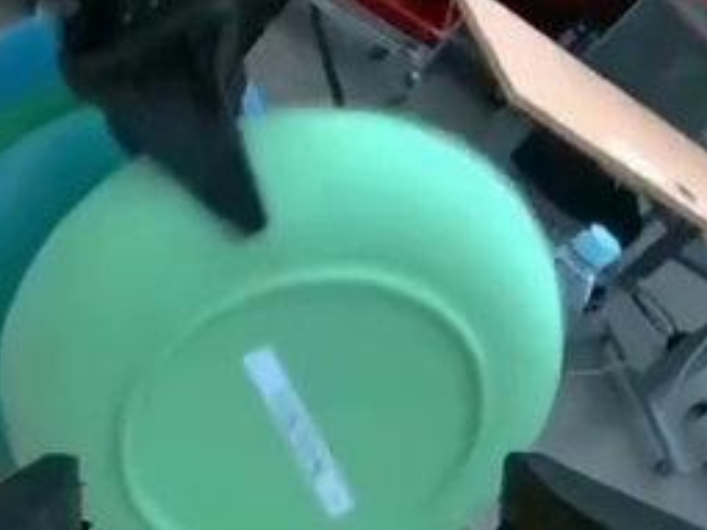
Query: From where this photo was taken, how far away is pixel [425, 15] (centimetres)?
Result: Somewhere near 368.1 centimetres.
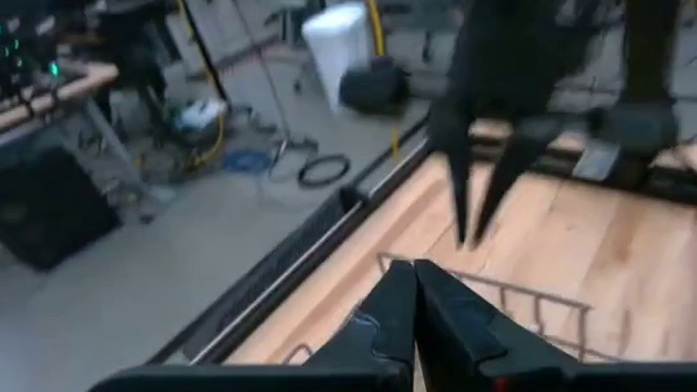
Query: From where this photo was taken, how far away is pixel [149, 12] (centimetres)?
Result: Somewhere near 250.1 centimetres.
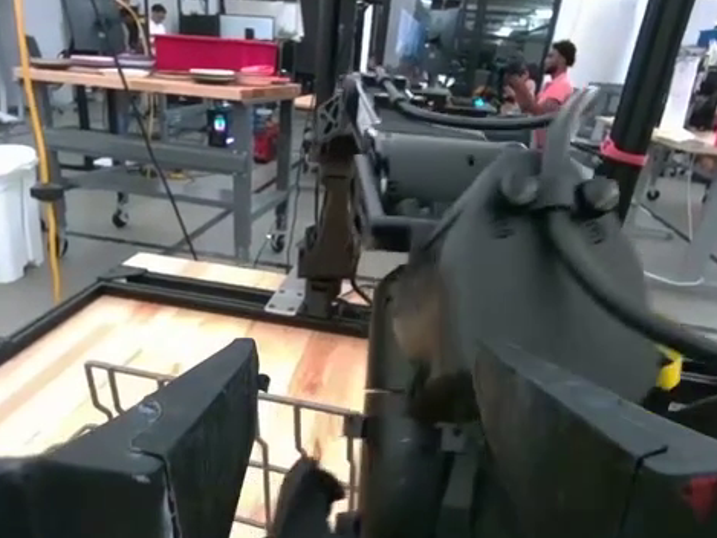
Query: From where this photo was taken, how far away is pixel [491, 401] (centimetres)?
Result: Somewhere near 9.9 centimetres.
